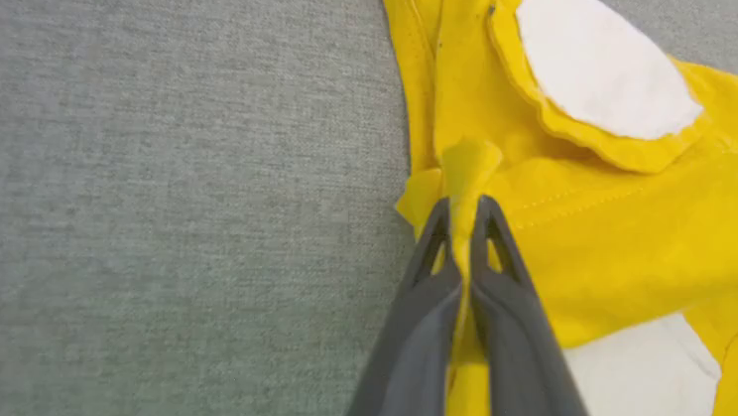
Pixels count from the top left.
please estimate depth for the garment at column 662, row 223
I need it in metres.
0.121 m, roughly.
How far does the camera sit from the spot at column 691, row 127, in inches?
That's 5.6 in.
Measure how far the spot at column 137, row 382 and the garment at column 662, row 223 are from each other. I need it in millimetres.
About 134 mm.
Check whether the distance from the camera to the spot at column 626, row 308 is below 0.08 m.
Nope
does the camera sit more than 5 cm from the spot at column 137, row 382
Yep
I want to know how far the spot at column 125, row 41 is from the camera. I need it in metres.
Depth: 0.133 m.
